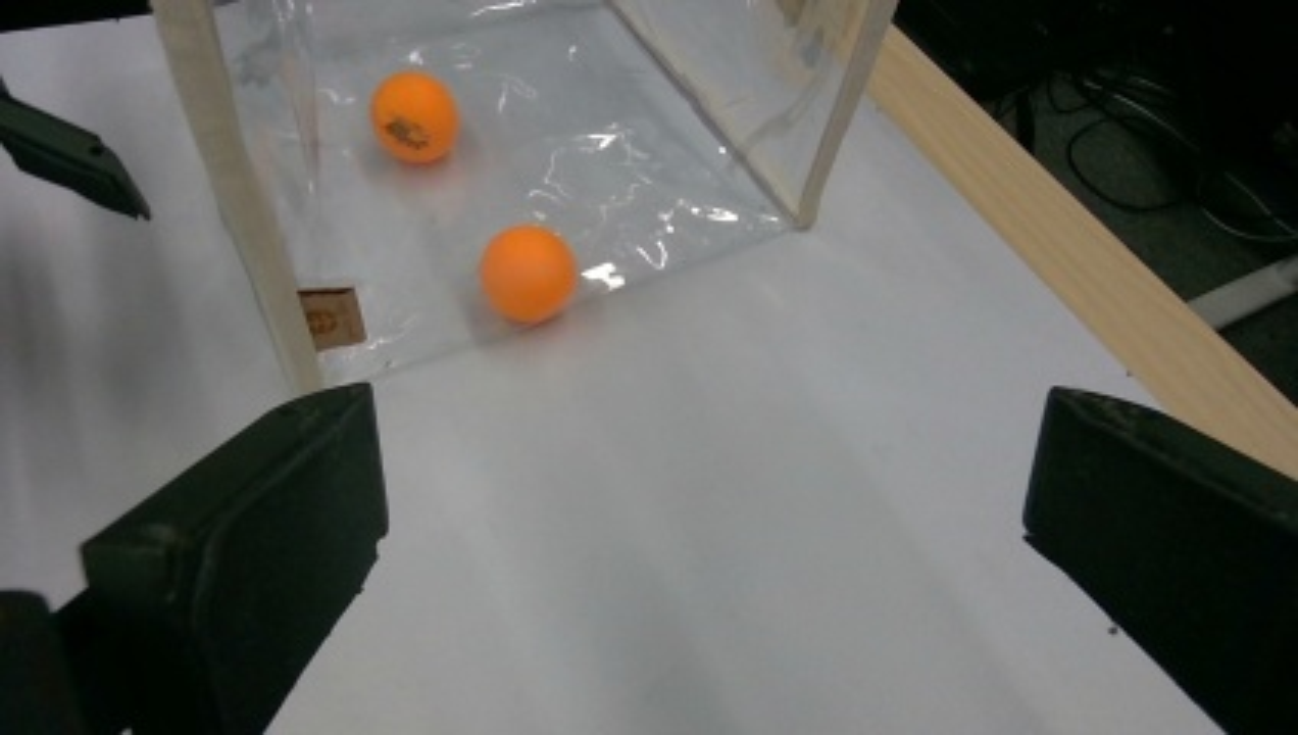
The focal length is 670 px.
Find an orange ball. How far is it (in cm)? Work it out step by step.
Position in the image: (411, 102)
Opposite edges: (414, 71), (414, 160)
Apparent size = 160 - 71 = 89 px
Real size: about 4.1 cm
Depth = focal length * real size / apparent size = 670 * 4.1 / 89 = 30.9 cm
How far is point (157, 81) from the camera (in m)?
0.331
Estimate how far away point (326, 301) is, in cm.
22.3
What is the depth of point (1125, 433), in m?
0.074
